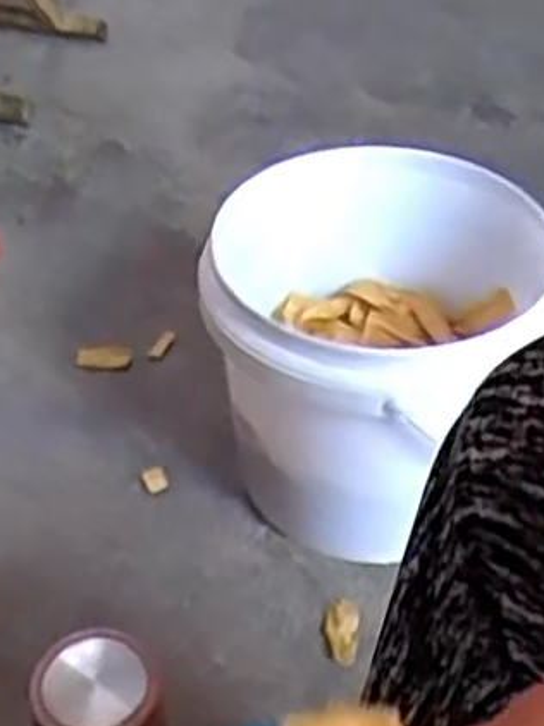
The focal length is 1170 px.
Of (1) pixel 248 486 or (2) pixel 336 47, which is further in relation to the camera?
(2) pixel 336 47

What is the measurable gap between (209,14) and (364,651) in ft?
3.194

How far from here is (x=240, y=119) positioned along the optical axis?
134.8cm

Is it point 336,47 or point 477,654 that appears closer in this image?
point 477,654

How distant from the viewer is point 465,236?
0.945 meters

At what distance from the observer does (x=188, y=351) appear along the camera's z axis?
3.481 feet

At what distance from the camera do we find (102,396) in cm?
103.3

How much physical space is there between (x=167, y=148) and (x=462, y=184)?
0.495m

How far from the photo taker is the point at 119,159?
1.296 metres

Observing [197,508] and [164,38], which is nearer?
[197,508]

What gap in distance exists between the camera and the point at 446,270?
3.250 ft

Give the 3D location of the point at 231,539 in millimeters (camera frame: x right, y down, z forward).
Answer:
(-32, 135, 909)

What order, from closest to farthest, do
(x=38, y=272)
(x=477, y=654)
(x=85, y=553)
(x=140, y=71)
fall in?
(x=477, y=654) < (x=85, y=553) < (x=38, y=272) < (x=140, y=71)

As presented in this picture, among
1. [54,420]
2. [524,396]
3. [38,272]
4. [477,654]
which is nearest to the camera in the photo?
[524,396]

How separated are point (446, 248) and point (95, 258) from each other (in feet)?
1.247

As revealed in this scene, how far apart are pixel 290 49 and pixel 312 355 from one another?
77.3 cm

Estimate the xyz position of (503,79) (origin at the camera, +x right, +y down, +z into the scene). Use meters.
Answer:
(0.287, -0.352, 1.450)

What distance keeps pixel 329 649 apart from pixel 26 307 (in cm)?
46.7

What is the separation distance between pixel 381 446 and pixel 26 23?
0.900m

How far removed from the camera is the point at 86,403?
3.362ft

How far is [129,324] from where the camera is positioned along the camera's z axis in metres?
1.095

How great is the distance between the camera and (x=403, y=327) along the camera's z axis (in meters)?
0.933

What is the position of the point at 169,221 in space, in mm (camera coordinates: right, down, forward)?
(-107, -148, 1209)
